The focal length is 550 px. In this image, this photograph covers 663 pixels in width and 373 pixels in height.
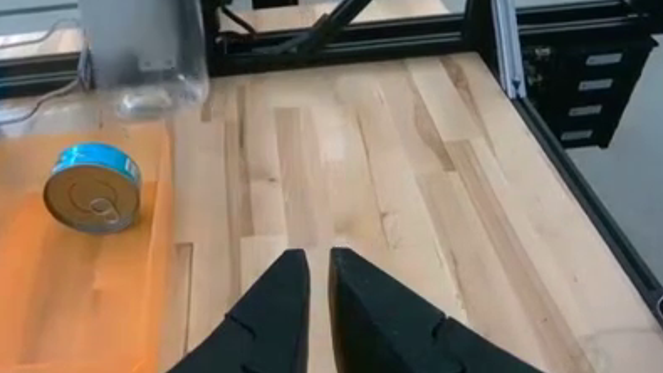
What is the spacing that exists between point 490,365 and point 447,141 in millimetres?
549

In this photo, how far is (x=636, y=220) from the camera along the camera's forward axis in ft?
5.542

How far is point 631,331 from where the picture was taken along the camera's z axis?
1.431 ft

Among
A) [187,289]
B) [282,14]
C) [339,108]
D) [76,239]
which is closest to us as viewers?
[187,289]

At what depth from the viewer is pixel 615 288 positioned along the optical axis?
1.527ft

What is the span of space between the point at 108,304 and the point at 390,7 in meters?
0.581

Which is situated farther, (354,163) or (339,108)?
(339,108)

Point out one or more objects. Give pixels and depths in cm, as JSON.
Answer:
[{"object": "small can", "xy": [93, 185], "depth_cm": 46.4}]

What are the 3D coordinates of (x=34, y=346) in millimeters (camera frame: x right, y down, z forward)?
(-239, 129, 414)

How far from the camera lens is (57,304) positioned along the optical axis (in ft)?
1.456

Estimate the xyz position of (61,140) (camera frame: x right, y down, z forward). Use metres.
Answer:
(-0.267, -0.045, 0.508)

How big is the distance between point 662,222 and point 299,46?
1431 millimetres

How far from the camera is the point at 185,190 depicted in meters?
0.547

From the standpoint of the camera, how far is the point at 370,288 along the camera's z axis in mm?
88

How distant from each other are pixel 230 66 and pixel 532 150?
0.375m

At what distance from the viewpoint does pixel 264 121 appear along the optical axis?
629 mm

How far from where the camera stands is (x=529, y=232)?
0.508 m

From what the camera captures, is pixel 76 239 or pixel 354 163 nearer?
pixel 76 239
